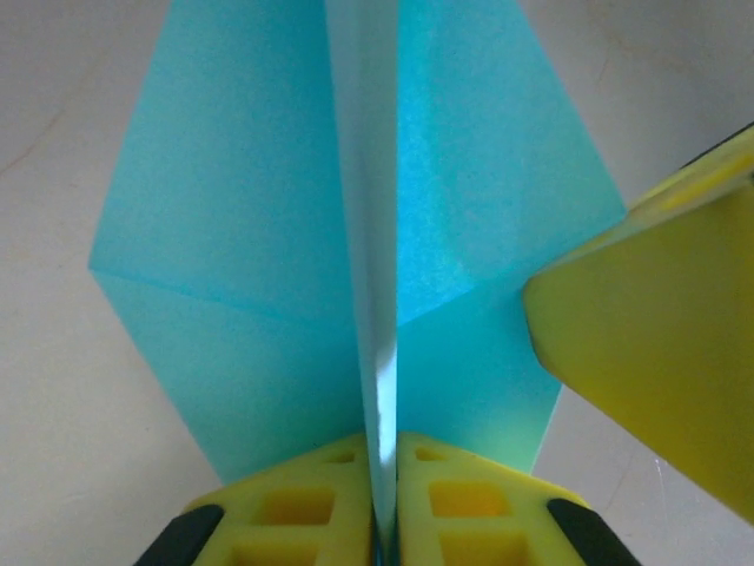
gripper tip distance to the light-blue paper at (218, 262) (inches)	2.0
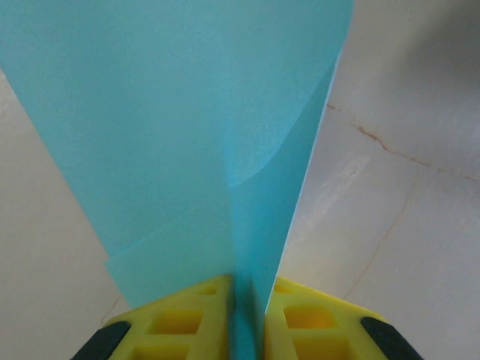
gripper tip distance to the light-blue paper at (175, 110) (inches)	2.4
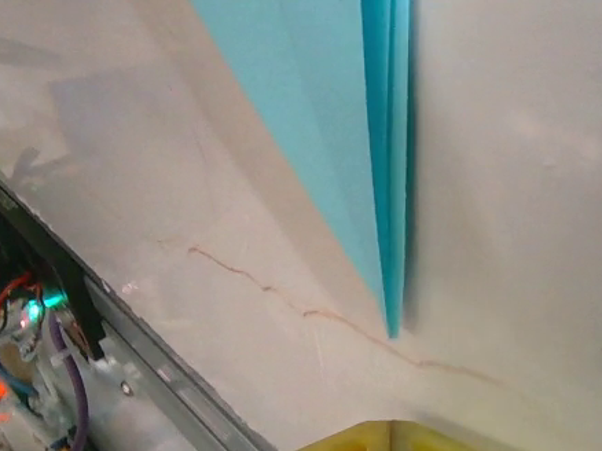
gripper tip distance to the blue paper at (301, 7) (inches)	2.8
